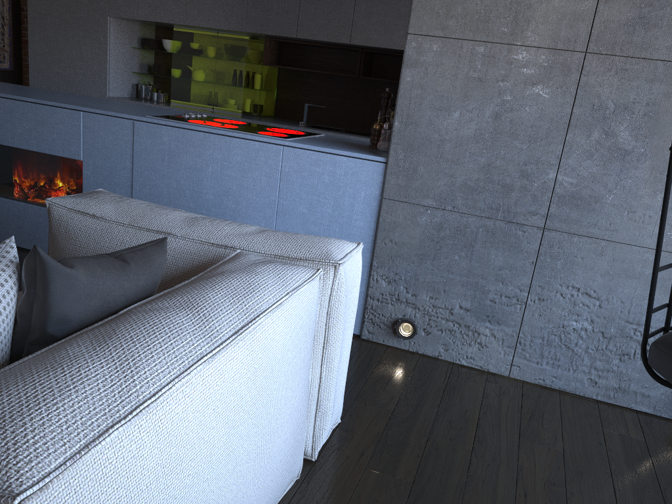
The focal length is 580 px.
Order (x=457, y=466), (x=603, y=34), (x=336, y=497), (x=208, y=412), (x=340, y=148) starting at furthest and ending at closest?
1. (x=340, y=148)
2. (x=603, y=34)
3. (x=457, y=466)
4. (x=336, y=497)
5. (x=208, y=412)

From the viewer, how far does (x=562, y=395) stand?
2.43 meters

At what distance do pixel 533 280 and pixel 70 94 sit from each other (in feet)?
9.45

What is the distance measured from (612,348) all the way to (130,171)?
7.74 feet

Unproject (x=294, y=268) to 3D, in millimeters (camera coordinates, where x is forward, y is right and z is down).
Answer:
(1509, -108, 32)

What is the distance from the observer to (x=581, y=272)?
7.60ft

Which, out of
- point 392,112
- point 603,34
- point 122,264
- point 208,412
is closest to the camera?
point 208,412

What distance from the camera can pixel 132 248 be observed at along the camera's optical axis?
1.36 meters

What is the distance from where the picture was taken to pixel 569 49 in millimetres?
2145

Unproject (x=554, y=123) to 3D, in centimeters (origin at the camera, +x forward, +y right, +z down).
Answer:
(222, 83, -51)

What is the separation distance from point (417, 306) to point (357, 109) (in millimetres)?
3348

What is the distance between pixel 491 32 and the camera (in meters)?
2.22

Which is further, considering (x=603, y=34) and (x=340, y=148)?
(x=340, y=148)

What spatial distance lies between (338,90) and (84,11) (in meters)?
2.46

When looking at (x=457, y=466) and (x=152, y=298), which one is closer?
(x=152, y=298)

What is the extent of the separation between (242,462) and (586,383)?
177 cm

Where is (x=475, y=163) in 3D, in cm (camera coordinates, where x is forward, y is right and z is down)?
(235, 56, -37)

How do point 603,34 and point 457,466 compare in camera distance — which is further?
point 603,34

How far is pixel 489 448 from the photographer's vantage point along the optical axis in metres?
1.99

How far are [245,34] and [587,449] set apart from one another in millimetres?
4558

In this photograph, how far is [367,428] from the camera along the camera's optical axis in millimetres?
2015

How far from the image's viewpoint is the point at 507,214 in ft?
7.73

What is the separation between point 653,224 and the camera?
7.19 ft
